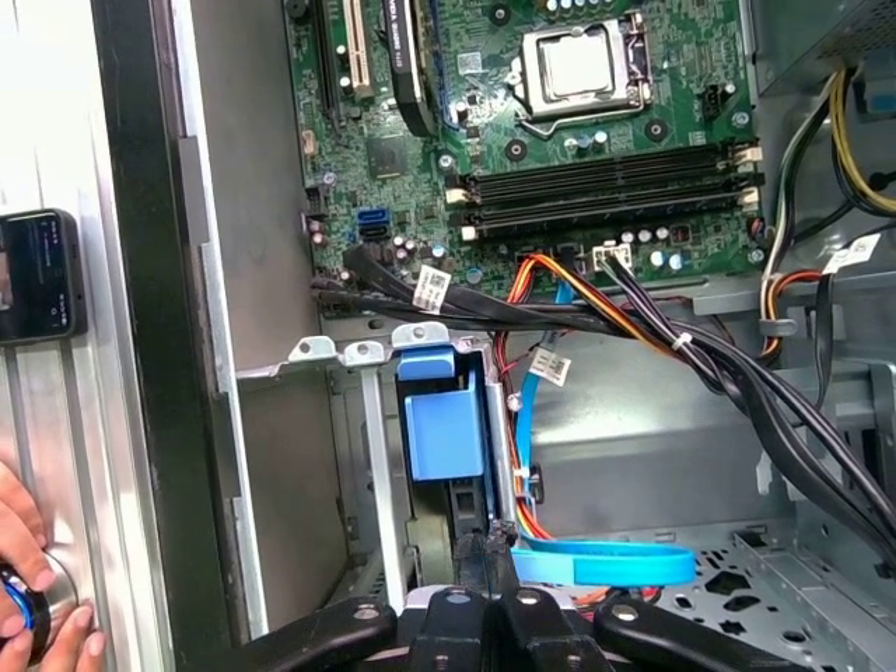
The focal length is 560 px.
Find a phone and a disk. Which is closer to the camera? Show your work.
Phone: at (37, 273), depth ≈ 33.6 cm
Disk: at (441, 419), depth ≈ 16.7 cm
Depths: 16.7 < 33.6
Answer: disk
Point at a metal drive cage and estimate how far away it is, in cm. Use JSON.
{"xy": [381, 462], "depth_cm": 17.3}
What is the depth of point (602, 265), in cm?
27.7
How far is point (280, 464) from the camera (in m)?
0.245
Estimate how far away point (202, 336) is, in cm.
16.0
